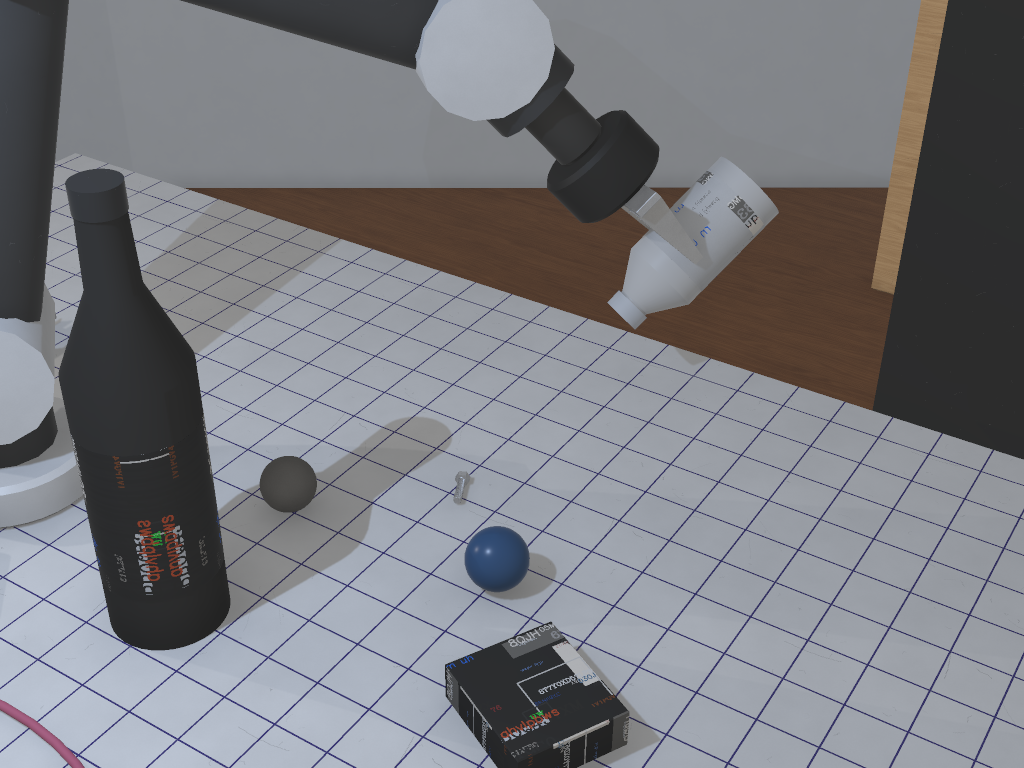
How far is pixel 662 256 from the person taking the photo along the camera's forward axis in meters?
1.015

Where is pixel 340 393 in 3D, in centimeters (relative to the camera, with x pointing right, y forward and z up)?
(-13.7, 108.7, -0.8)

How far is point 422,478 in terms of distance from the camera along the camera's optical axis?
0.995 m

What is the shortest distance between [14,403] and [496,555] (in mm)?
336

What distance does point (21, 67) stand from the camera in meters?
0.804

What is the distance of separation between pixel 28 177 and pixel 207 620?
0.975ft

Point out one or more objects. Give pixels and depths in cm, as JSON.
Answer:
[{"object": "ball", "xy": [288, 484], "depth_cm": 93.6}, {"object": "bottle", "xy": [713, 231], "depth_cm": 101.0}]

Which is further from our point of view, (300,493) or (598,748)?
(300,493)

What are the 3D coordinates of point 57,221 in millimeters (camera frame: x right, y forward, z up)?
(-446, 1336, 159)

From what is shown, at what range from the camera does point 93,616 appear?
2.860 ft

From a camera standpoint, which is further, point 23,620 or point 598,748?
point 23,620

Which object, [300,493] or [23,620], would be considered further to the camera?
[300,493]

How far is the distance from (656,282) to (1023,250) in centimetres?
123.1

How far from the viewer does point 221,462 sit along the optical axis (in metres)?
1.009

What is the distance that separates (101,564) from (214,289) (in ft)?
1.459

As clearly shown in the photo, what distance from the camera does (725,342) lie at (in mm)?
2581

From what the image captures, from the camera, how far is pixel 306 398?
1.081 meters

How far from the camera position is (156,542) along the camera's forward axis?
0.801 metres
